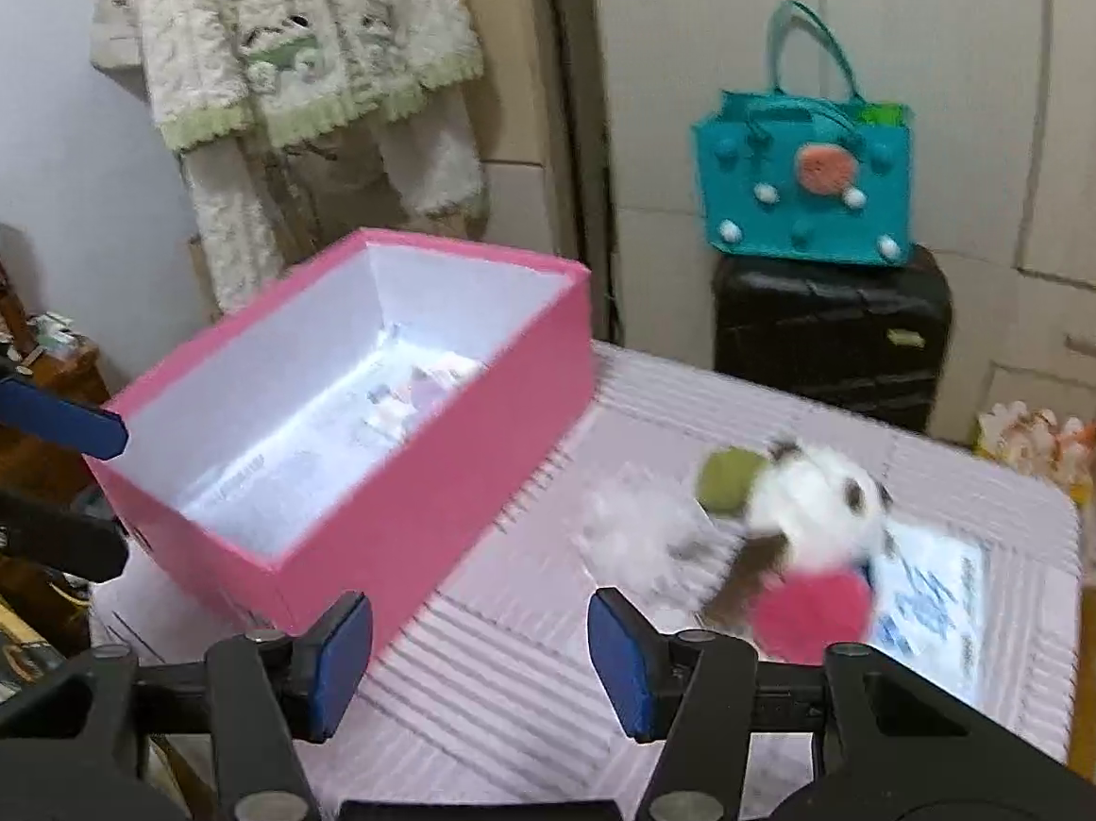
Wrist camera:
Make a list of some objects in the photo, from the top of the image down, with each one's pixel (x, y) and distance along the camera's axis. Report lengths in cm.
teal felt handbag: [779, 174]; 79.5 cm
black suitcase: [872, 343]; 83.0 cm
pink box: [361, 424]; 51.0 cm
panda plush toy: [813, 519]; 31.3 cm
clear plastic bag: [642, 532]; 35.1 cm
blue and white booklet: [928, 585]; 31.5 cm

